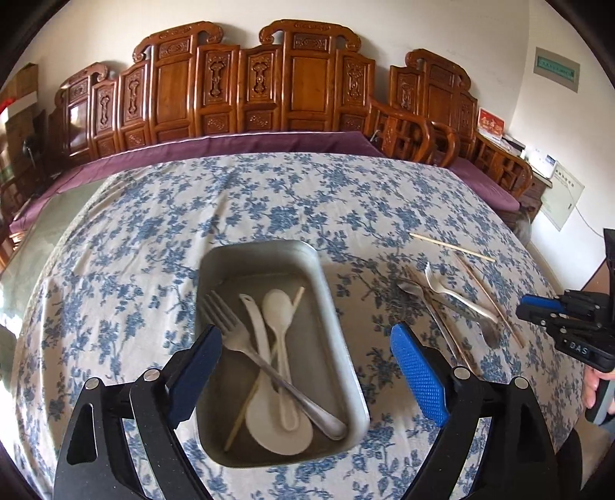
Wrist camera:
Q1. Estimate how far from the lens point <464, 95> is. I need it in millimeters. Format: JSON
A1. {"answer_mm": 983}

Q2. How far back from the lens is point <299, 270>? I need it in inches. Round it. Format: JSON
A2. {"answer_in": 11}

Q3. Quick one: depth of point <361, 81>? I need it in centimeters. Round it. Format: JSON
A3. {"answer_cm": 95}

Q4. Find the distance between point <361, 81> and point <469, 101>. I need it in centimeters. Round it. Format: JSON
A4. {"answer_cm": 79}

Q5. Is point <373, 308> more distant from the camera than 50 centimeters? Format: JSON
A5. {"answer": false}

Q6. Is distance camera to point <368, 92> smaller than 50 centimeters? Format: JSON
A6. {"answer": false}

